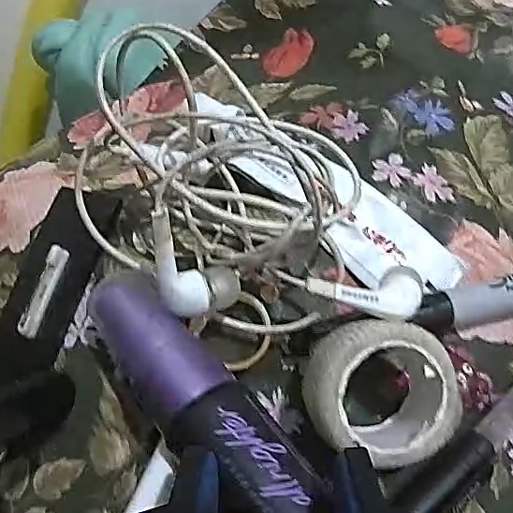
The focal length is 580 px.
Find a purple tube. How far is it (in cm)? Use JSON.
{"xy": [183, 388], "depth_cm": 13.3}
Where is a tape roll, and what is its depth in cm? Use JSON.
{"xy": [427, 417], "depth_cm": 13.9}
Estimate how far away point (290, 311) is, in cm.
16.6
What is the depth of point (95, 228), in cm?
17.6
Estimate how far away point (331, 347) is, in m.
0.143
